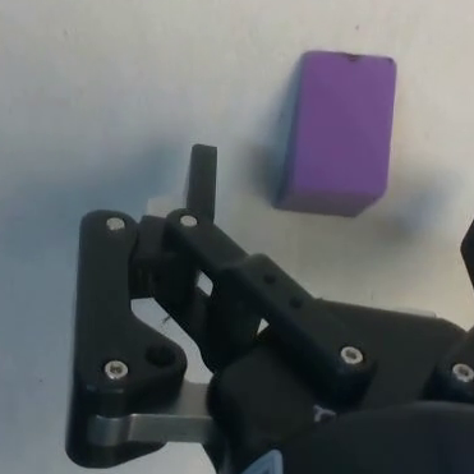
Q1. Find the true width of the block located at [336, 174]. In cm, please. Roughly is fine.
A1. Approximately 3 cm.

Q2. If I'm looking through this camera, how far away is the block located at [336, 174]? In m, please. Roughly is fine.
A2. 0.24 m from the camera.

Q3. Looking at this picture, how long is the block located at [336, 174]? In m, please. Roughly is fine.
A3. 0.05 m or so.

